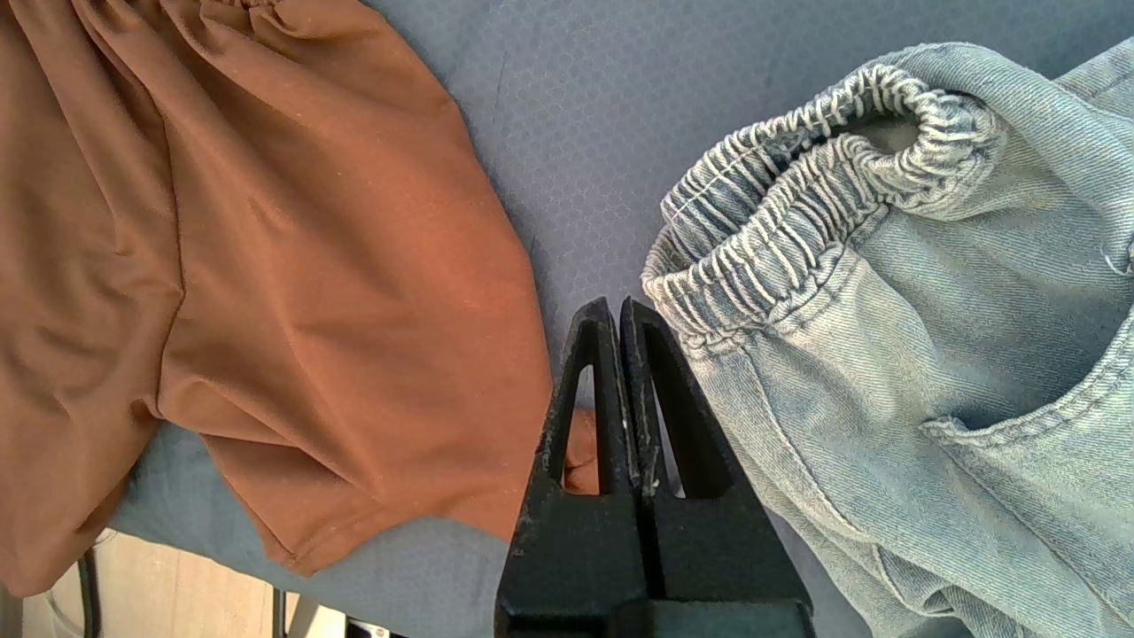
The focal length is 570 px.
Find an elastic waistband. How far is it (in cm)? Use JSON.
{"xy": [785, 187], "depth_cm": 23.5}
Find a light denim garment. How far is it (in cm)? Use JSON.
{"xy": [888, 282], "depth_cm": 24.8}
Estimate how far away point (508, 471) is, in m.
0.315
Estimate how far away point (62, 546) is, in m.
0.389
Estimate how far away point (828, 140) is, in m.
0.231
